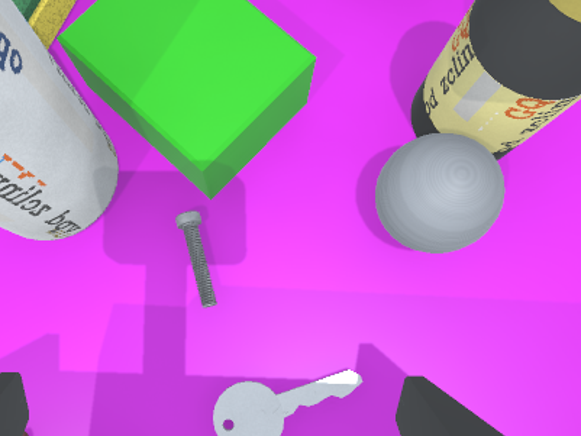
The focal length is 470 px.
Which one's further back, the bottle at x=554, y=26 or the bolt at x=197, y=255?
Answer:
bolt
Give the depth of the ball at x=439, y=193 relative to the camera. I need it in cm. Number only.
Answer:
14.8
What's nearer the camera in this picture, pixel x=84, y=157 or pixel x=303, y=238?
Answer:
pixel x=84, y=157
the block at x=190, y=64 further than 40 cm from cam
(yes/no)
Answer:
No
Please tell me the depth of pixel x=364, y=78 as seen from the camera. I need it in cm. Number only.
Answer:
20.0
